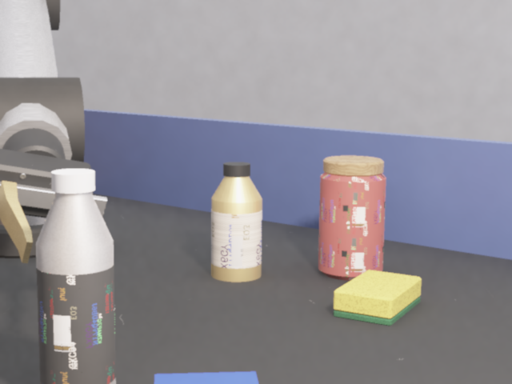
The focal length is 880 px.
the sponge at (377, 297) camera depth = 81.9 cm
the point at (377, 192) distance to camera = 95.7 cm
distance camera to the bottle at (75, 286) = 60.6 cm
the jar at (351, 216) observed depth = 95.3 cm
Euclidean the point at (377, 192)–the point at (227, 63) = 305.4 cm
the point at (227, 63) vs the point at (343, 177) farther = The point at (227, 63)
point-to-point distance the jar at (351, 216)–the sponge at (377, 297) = 15.2 cm
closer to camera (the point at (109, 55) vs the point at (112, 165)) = The point at (112, 165)
